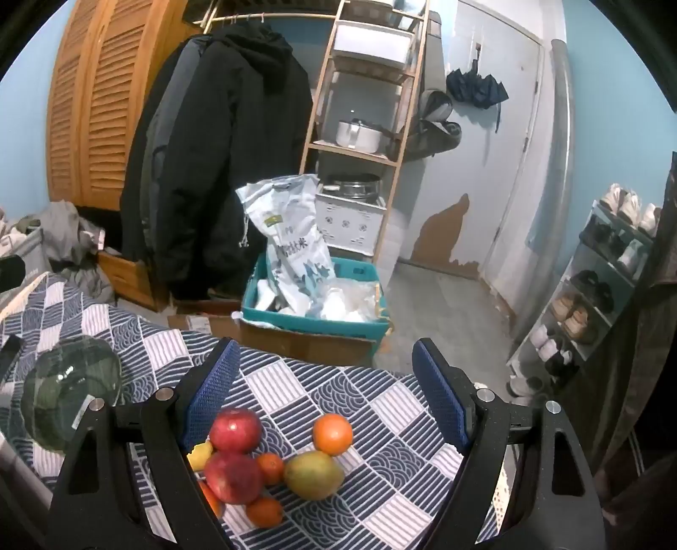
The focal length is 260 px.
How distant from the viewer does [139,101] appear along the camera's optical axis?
1.637ft

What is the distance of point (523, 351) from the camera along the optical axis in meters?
0.953

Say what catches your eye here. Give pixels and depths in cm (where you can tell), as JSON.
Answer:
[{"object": "shoe rack", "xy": [593, 296]}, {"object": "green-yellow mango", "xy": [313, 474], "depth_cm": 24.3}]

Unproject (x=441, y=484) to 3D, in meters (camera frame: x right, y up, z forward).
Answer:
(0.175, -0.322, 0.273)

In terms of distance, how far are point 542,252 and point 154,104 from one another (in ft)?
5.889

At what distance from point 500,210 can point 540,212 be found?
321mm

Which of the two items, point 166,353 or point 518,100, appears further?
point 518,100

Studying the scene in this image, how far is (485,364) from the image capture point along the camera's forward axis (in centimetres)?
102.9

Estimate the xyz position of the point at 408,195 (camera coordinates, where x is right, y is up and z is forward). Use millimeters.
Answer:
(356, 344, 1073)

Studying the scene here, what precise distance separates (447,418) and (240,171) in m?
0.664

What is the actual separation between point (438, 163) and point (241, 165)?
126.5 cm

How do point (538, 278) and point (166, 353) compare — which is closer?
point (166, 353)

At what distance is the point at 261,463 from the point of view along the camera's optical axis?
0.259 meters

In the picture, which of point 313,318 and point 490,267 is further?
point 490,267

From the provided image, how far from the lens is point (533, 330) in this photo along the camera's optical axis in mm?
888

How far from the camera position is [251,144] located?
59.1 centimetres

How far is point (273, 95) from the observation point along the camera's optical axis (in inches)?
25.84

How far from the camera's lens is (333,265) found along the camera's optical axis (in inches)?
31.48
